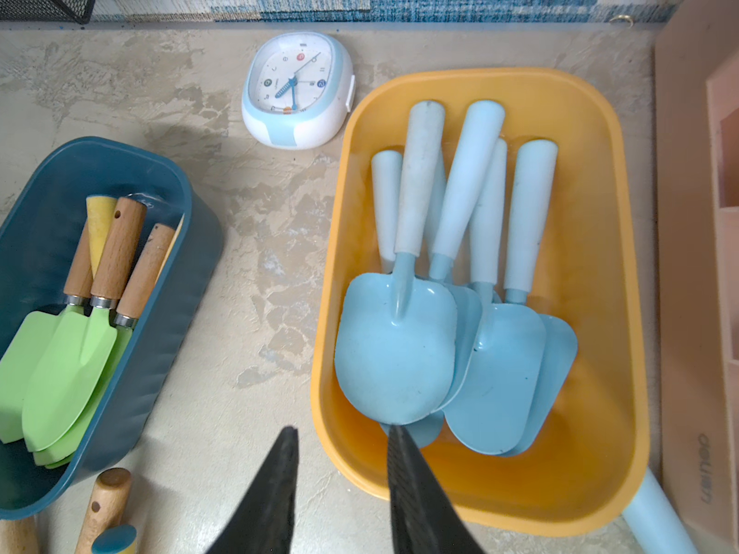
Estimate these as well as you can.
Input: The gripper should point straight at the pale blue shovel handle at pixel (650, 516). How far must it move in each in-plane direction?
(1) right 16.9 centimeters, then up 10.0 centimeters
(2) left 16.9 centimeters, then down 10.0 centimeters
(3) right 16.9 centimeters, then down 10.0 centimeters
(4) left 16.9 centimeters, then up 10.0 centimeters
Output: 3
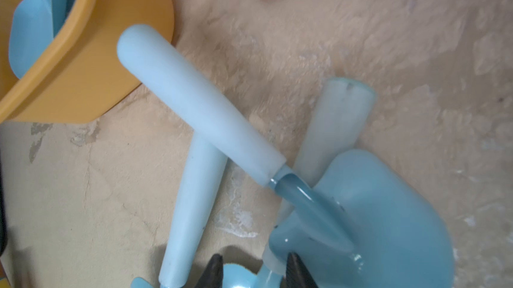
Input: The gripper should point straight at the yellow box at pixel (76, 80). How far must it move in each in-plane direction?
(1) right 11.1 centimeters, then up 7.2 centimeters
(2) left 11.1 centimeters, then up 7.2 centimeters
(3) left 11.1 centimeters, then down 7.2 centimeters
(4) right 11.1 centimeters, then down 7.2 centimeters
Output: 2
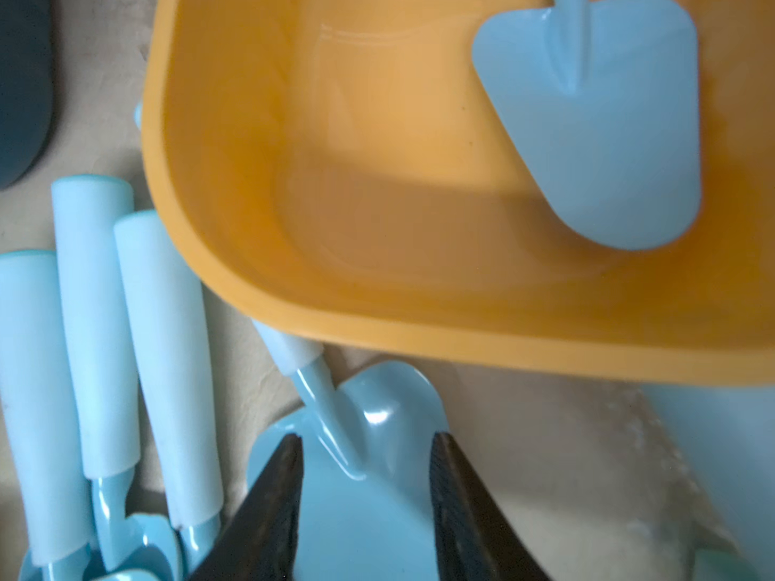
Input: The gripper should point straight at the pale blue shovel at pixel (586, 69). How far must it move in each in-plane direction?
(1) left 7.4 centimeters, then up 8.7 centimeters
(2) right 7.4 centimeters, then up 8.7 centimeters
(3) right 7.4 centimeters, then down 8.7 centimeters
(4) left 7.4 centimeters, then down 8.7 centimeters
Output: 2
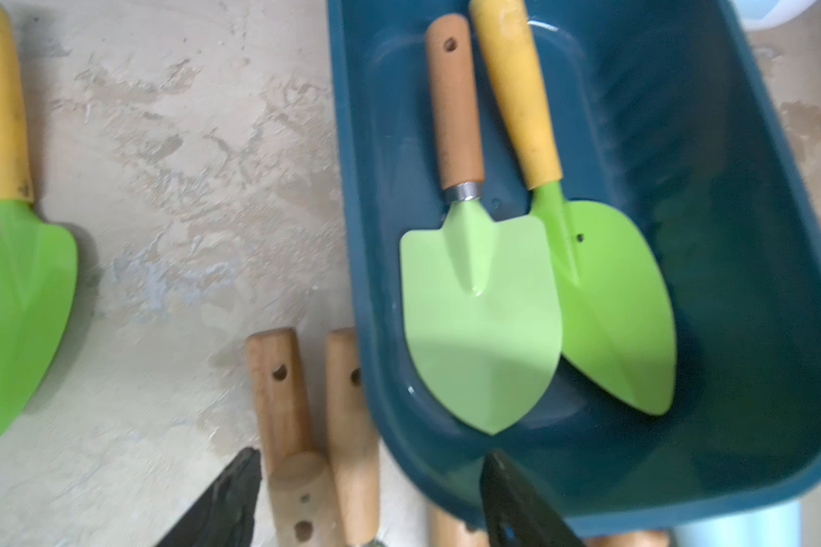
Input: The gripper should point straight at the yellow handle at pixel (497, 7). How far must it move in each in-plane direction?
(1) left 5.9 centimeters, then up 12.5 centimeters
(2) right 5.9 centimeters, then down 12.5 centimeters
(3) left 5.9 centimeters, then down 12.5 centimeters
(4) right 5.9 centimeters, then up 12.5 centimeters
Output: 4
